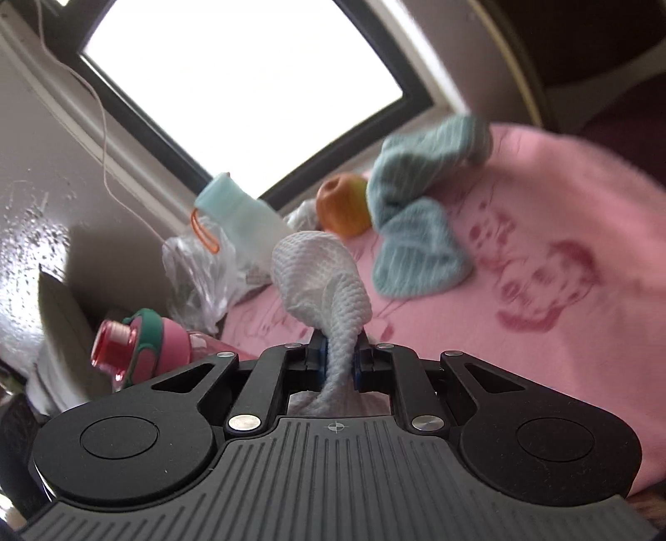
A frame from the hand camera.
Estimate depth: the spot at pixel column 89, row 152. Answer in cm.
Roughly 39.7 centimetres
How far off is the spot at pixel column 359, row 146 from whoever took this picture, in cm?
Roughly 50.5 centimetres
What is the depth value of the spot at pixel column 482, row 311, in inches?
Roughly 8.6 inches
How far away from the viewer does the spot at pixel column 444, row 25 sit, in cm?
Roughly 26.6 centimetres
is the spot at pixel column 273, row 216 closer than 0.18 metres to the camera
No
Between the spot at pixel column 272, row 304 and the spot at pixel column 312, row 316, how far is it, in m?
Roughly 0.300 metres
